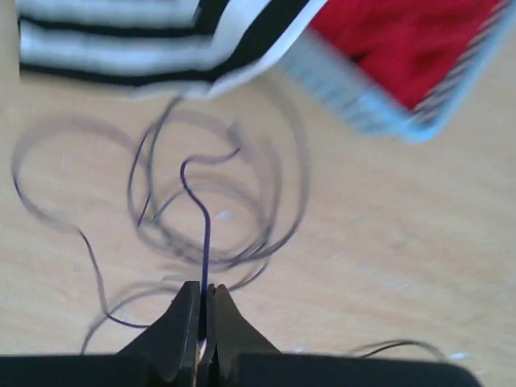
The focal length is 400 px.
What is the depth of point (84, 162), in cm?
32.9
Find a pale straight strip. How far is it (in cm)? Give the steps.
Location: (75, 50)
Edge pixels: (20, 54), (244, 32)
Apparent size = √((244 − 20)² + (54 − 32)²) = 225 px
Physical size ≈ 16.4 cm
Distance = focal length × physical size ÷ apparent size = 400 × 16.4 ÷ 225 = 29.2 cm
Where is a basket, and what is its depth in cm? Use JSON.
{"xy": [322, 71], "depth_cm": 29.5}
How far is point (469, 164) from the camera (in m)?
0.387
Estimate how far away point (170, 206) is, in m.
0.346
